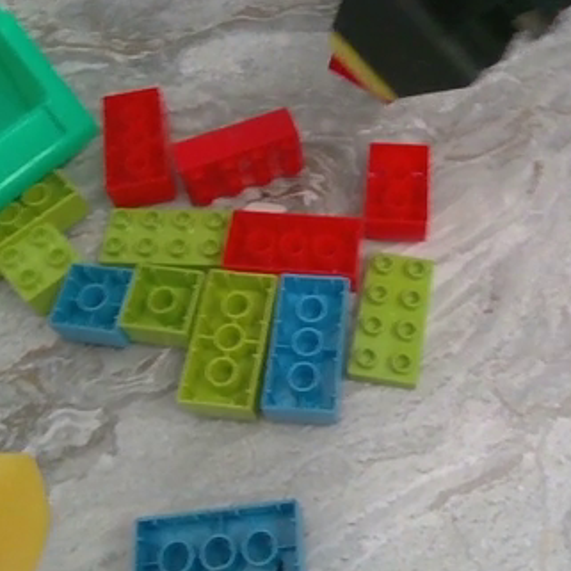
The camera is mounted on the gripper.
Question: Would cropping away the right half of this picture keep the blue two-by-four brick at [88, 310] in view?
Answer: Yes

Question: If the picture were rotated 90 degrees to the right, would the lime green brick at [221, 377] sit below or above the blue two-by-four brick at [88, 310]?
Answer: Below

